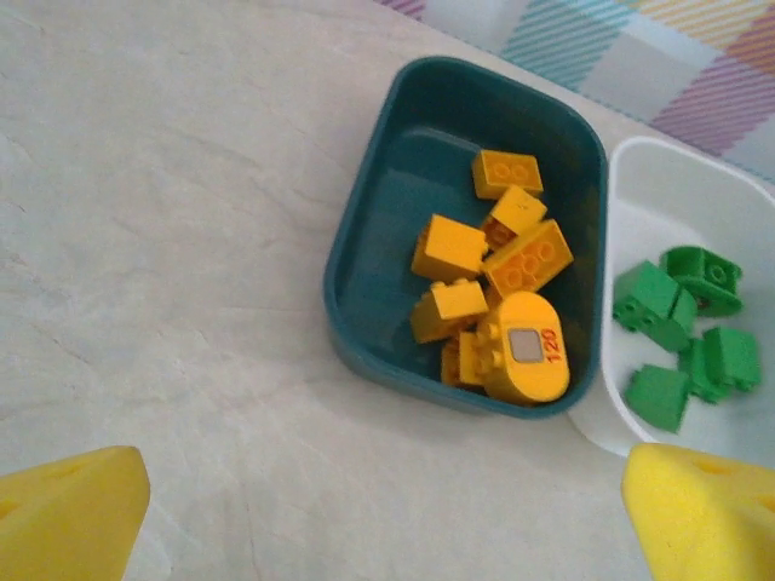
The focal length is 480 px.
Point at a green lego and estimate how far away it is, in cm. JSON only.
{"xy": [658, 390], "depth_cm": 32.4}
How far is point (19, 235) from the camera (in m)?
0.283
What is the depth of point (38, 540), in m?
0.065
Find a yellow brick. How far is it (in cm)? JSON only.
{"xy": [451, 248], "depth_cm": 31.4}
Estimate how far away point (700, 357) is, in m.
0.351
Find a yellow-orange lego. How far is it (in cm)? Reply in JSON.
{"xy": [499, 170], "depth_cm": 36.6}
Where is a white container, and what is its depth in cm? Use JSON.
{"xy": [671, 196], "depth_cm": 40.0}
